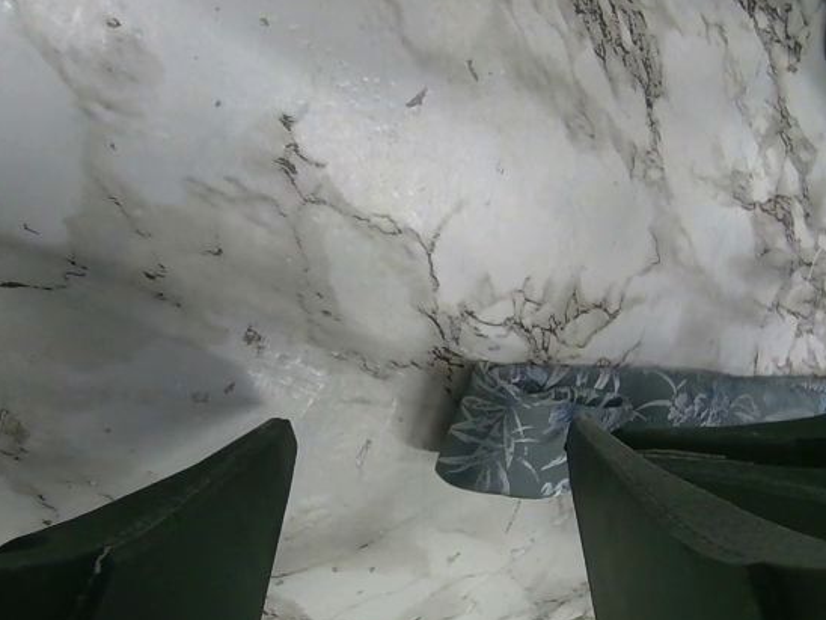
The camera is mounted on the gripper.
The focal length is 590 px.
Query: fingertips to the fabric near 504,447 under 10 cm? True or false?
Result: True.
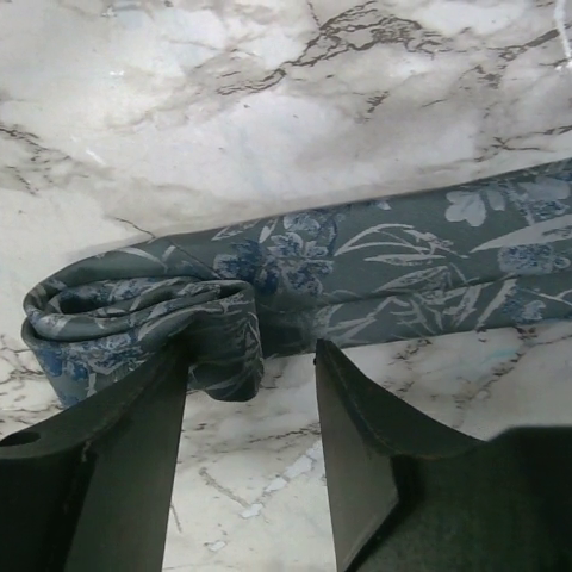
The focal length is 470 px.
Query: fingertips to the fabric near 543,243 under 4 cm? True or false?
Result: False.
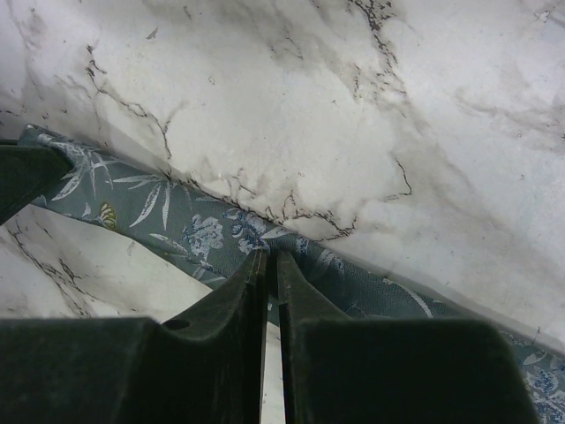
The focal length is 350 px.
Query: fingertips to the fabric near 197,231 under 2 cm? True or false?
Result: False.
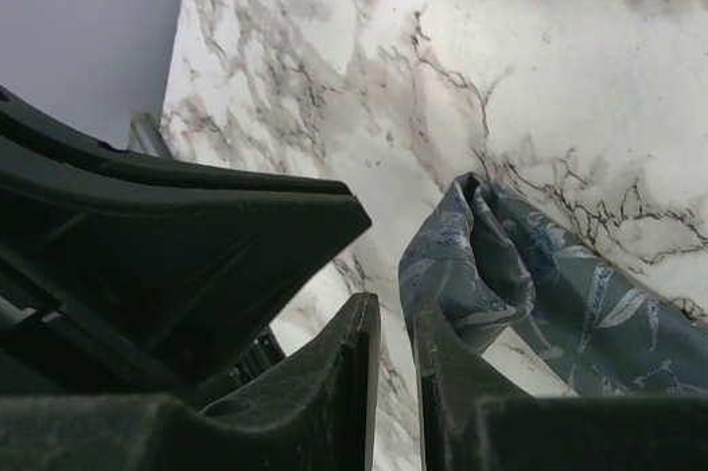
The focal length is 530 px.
Query: fingertips to the fabric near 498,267 under 8.3 cm? True or false?
Result: True.
